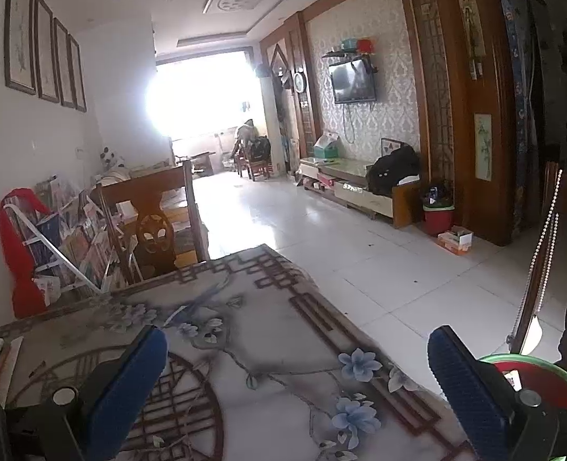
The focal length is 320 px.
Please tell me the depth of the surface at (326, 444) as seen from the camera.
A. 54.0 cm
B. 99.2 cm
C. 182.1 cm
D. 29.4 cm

D. 29.4 cm

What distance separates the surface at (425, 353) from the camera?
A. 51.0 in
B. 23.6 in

A. 51.0 in

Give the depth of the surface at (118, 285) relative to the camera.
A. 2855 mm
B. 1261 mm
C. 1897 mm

B. 1261 mm

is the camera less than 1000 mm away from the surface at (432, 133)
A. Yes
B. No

B. No

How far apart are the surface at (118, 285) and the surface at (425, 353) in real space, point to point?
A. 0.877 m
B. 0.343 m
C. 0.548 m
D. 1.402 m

D. 1.402 m

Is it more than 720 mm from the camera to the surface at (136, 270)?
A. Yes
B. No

A. Yes

